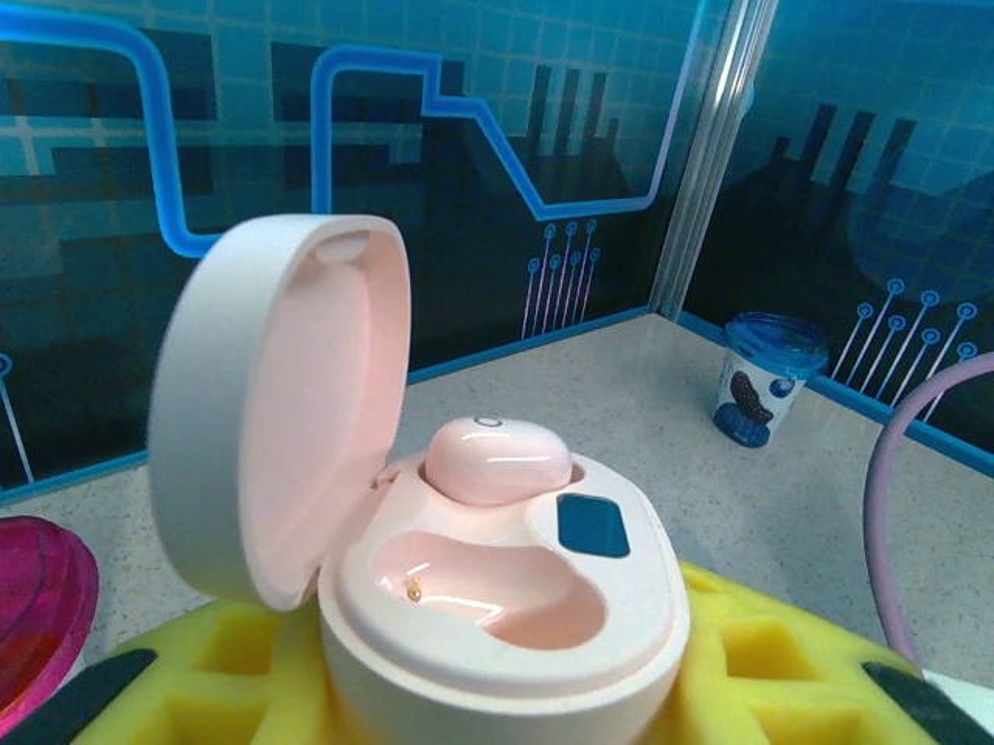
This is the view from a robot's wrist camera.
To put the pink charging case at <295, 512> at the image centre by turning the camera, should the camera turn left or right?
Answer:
left
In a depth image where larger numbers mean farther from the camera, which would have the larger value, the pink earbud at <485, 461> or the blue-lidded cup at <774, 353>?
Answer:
the blue-lidded cup
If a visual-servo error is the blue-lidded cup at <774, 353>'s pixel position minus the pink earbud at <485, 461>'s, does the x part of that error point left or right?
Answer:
right
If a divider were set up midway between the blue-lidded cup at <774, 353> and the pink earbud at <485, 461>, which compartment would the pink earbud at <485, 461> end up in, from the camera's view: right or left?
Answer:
left
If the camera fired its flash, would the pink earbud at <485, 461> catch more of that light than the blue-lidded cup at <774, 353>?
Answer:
yes
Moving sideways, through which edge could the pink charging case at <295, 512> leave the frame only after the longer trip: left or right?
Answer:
right
